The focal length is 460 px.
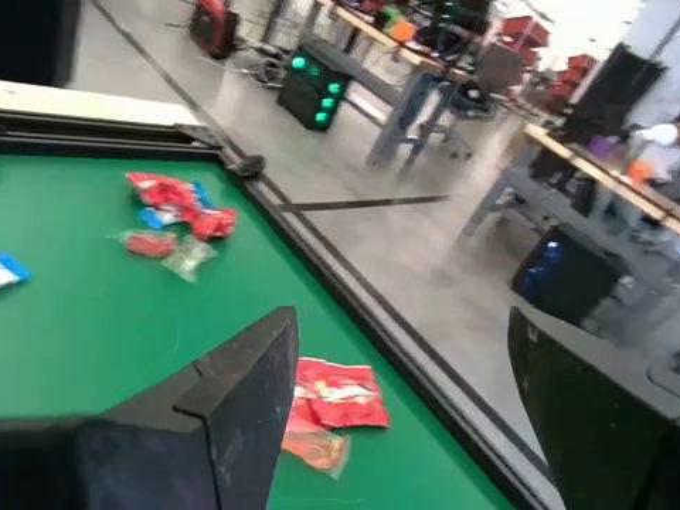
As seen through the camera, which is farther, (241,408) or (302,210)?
(302,210)

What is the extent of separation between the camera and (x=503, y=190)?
10.043 ft

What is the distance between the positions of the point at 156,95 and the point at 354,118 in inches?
69.88

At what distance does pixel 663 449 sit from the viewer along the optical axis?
0.056 meters

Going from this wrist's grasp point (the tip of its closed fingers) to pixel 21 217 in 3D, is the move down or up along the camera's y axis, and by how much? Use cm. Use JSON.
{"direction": "up", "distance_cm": 5.4}

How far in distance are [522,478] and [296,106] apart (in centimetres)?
334.0

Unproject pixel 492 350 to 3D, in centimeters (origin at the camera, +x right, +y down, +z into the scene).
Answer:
(73.3, 45.8, 218.1)

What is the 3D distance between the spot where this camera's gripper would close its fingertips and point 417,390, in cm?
40.6

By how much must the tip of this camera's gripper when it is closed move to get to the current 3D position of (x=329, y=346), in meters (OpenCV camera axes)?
(-0.026, 0.079, 0.383)

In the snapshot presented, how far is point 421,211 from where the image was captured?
312.3 centimetres

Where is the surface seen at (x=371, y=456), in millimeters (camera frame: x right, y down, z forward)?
(28, 177, 404)

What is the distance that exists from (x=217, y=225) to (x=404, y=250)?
2121mm

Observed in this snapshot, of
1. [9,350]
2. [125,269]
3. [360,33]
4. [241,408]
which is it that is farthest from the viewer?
[360,33]

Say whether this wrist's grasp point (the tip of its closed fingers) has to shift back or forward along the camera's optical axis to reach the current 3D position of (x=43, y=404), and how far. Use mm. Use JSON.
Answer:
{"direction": "forward", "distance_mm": 217}

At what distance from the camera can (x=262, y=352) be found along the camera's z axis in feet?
0.266

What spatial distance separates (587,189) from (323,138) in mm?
1847

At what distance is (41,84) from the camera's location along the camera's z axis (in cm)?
219.8

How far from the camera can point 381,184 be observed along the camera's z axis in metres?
3.194

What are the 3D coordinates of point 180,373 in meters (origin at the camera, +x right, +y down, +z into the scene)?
(-0.025, 0.019, 0.074)

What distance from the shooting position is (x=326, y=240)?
2331mm

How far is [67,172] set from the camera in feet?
1.761

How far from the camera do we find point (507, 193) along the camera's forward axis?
3.308m

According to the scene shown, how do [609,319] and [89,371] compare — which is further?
[609,319]

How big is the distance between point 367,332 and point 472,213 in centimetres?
314.4

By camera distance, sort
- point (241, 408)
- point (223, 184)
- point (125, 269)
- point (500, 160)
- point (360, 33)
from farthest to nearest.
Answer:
point (500, 160)
point (360, 33)
point (223, 184)
point (125, 269)
point (241, 408)

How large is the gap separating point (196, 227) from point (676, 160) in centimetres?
316.1
